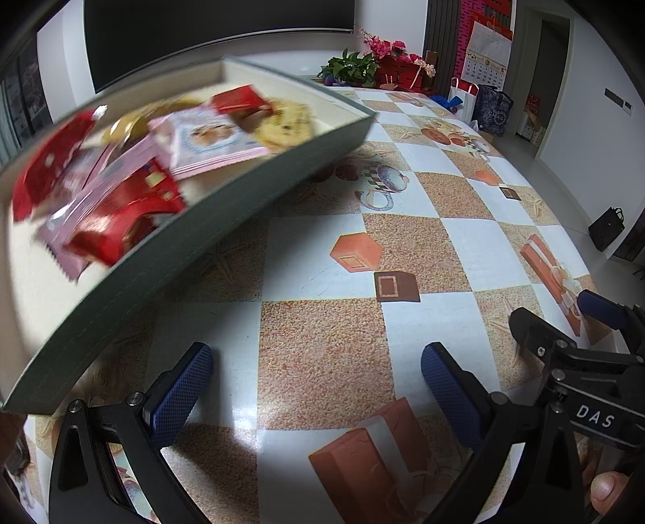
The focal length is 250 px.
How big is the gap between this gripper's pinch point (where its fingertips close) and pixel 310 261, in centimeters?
4.5

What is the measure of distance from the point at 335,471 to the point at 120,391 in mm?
118

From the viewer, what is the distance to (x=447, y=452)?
81mm

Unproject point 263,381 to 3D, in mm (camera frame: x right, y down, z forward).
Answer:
(-25, 49, 104)

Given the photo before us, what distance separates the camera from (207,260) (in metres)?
0.144

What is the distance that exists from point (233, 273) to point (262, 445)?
9.4cm

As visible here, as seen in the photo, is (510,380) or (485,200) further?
(485,200)

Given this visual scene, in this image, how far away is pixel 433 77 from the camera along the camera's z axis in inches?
39.39

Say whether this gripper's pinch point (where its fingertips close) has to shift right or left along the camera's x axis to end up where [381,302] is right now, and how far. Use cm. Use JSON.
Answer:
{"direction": "right", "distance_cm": 3.5}

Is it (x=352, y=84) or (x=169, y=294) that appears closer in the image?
(x=169, y=294)

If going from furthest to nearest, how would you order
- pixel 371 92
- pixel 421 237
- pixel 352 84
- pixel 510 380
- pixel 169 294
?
pixel 352 84, pixel 371 92, pixel 421 237, pixel 169 294, pixel 510 380

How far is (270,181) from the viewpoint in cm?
13.0

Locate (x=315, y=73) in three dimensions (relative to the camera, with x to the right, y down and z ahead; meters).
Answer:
(-0.004, -1.238, 1.149)

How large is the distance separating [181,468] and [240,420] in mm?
42

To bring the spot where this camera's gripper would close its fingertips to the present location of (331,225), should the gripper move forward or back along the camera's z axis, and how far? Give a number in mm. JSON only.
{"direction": "forward", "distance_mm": 31}

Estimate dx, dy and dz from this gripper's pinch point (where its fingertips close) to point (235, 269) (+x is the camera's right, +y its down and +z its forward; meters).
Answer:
(-0.047, -0.038, 0.010)

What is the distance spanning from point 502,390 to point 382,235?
121mm

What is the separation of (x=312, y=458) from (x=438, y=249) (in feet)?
0.471

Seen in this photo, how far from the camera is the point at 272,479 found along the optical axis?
7.8 centimetres

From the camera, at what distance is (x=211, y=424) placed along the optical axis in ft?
0.298

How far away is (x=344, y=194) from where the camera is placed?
181 mm

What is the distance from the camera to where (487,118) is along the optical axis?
1.032m

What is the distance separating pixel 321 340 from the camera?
0.117 metres

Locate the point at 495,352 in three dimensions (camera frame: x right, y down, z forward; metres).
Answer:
(0.101, 0.044, 0.108)

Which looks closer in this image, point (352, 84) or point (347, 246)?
point (347, 246)

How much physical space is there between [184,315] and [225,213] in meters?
0.060

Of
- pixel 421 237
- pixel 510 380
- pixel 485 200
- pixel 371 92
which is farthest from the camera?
pixel 371 92
